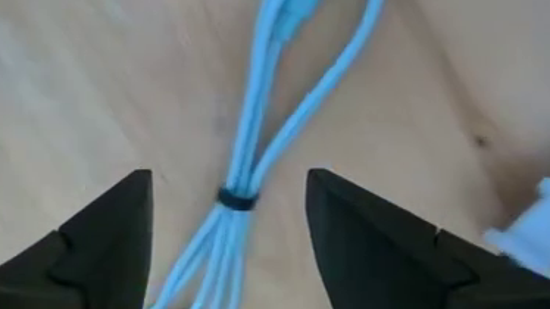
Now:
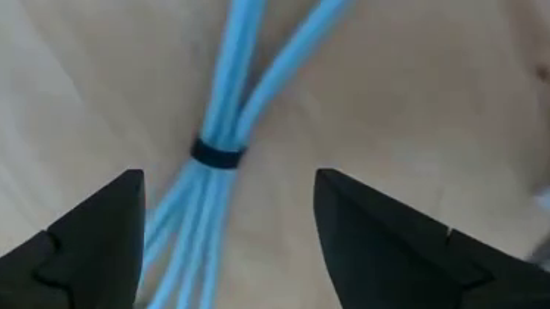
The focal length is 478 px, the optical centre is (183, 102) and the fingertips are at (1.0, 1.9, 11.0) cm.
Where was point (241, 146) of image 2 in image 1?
[255, 194]
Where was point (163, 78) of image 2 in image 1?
[197, 144]
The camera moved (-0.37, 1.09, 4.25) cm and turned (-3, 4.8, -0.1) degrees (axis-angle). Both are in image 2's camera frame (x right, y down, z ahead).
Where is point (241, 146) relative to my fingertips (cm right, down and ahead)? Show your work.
Match in image 1: (255, 194)
Lens distortion: small
Without the rotation = (255, 194) rotated by (3, -4.8, 0.1) degrees = (214, 168)
Disparity in x = 214 − 241 = -27 px
Pixels from centre = 214 − 183 = 31 px
Depth = (focal length × move right − pixels from centre × move ahead) / disparity = (478 × (-0.37) − 31 × 4.25) / (-27) = (-176.86 − 131.75) / (-27) = -308.61 / (-27) = 11.4 cm
Right of the camera = (x − centre x) × depth / focal length = (241 − 183) × 11.4 / 478 = 1.4 cm
Down from the camera = (y − centre y) × depth / focal length = (146 − 102) × 11.4 / 478 = 1.0 cm
From the fingertips = (right, down, depth) − fingertips = (1.4, 1.0, 11.4) − (1.0, 1.9, 11.0) = (0.4, -0.9, 0.4) cm
Between the fingers? maybe
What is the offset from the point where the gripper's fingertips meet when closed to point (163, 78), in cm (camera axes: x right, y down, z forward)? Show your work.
Match in image 1: (197, 144)
Lens distortion: small
Without the rotation = (197, 144) rotated by (3, -4.8, 0.1) degrees = (157, 119)
Disparity in y = 119 − 78 = 41 px
Pixels from centre = 119 − 102 = 17 px
Depth = (focal length × move down − pixels from centre × move ahead) / disparity = (478 × 1.09 − 17 × 4.25) / 41 = (521.02 − 72.25) / 41 = 448.77 / 41 = 10.9 cm
Right of the camera = (x − centre x) × depth / focal length = (163 − 183) × 10.9 / 478 = -0.5 cm
Down from the camera = (y − centre y) × depth / focal length = (78 − 102) × 10.9 / 478 = -0.5 cm
From the fingertips = (right, down, depth) − fingertips = (-0.5, -0.5, 10.9) − (1.0, 1.9, 11.0) = (-1.5, -2.4, -0.1) cm
Between the fingers? no
